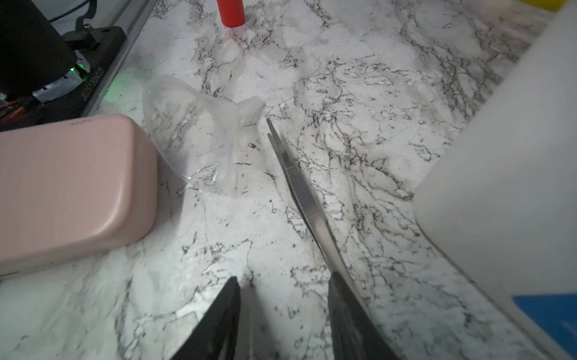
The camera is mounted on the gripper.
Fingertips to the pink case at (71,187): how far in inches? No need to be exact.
4

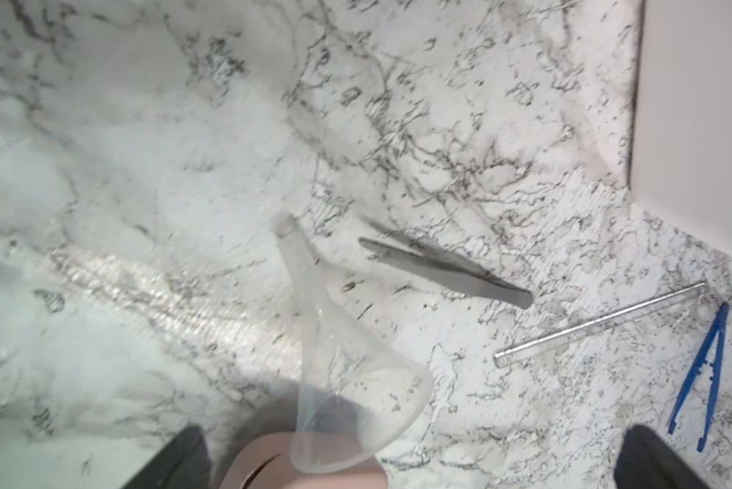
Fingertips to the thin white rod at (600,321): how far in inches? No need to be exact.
10

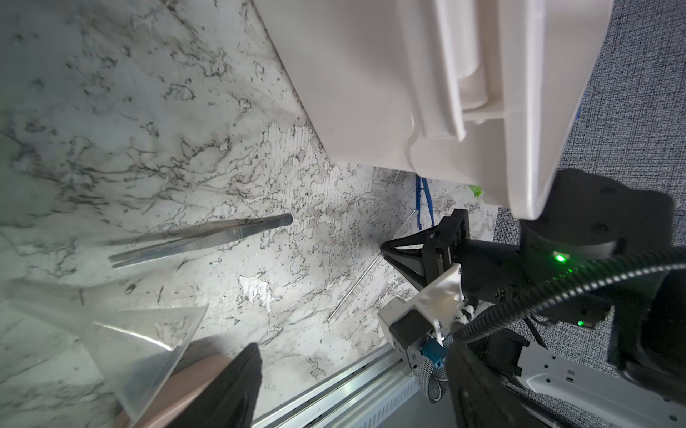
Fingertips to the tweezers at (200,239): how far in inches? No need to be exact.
5

